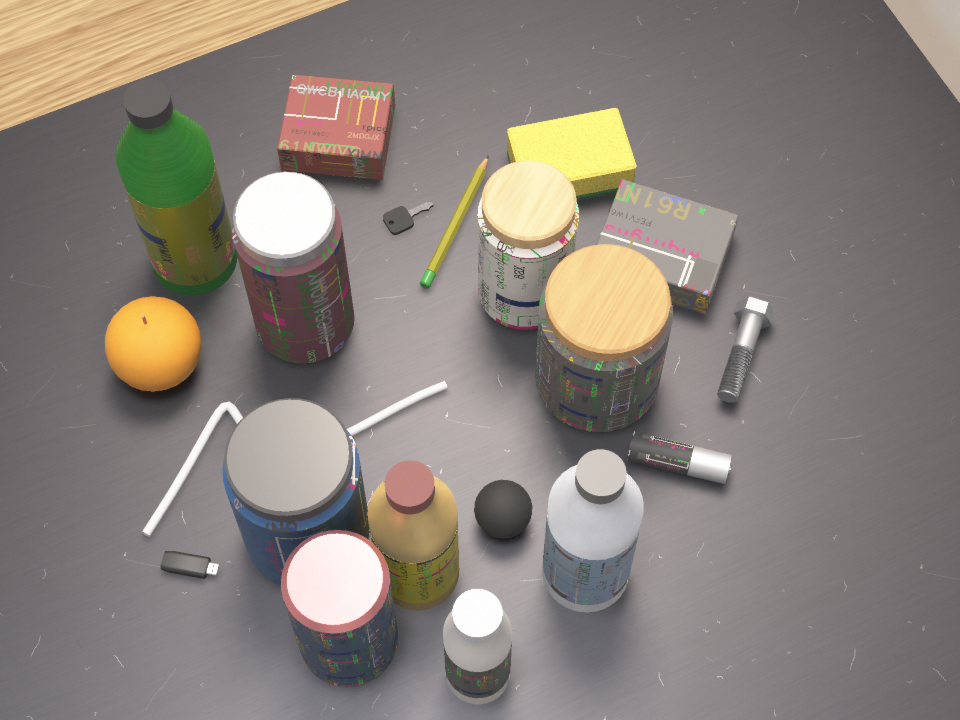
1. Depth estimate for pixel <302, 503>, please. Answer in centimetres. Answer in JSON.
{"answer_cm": 102.5}
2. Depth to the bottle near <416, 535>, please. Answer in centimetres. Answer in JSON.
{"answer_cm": 103.0}
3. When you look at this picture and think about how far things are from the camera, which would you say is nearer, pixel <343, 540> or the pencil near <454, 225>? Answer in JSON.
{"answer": "pixel <343, 540>"}
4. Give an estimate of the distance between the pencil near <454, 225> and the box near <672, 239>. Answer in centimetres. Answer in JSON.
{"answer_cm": 16.4}
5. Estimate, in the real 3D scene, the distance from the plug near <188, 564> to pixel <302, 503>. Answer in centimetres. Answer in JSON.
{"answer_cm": 15.5}
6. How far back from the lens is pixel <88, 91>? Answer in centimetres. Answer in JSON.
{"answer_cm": 233.0}
